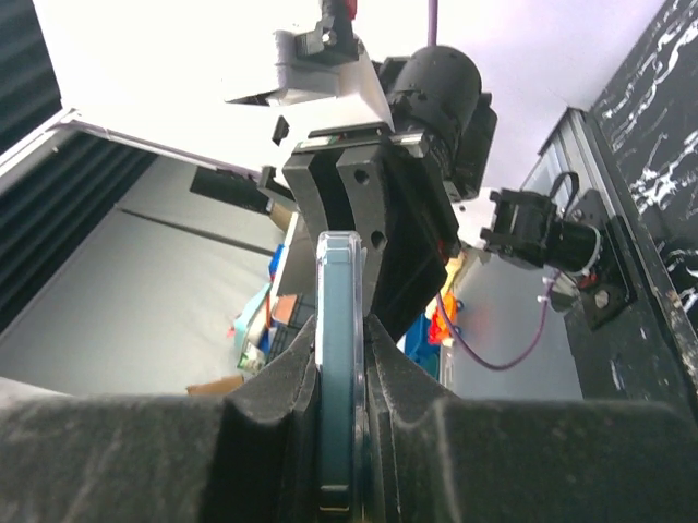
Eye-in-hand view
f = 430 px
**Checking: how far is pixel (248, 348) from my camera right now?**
about 2.53 metres

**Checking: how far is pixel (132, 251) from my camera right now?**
about 3.22 metres

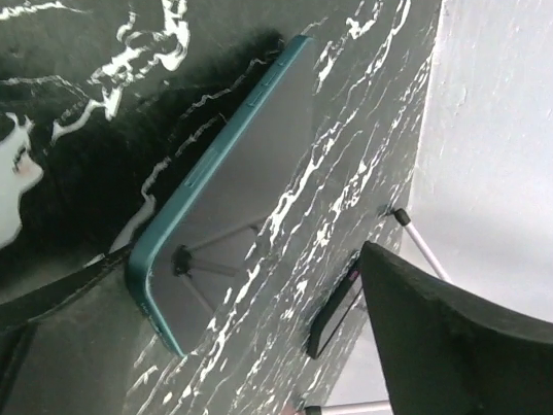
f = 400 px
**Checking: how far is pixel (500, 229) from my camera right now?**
about 0.69 metres

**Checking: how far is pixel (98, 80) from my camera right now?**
about 0.12 metres

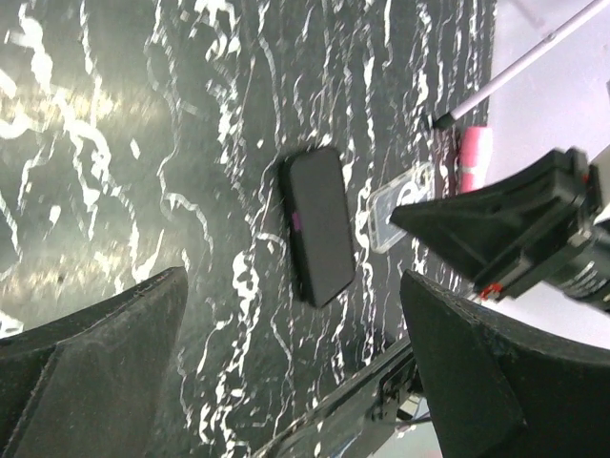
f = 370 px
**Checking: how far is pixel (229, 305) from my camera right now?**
about 0.30 metres

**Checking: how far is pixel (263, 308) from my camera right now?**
about 0.33 metres

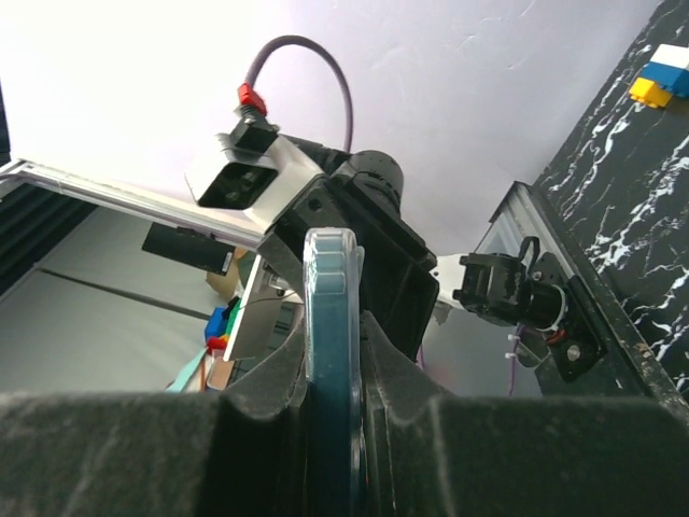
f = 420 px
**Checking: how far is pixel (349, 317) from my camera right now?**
about 0.09 metres

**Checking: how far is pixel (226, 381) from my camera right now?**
about 2.43 metres

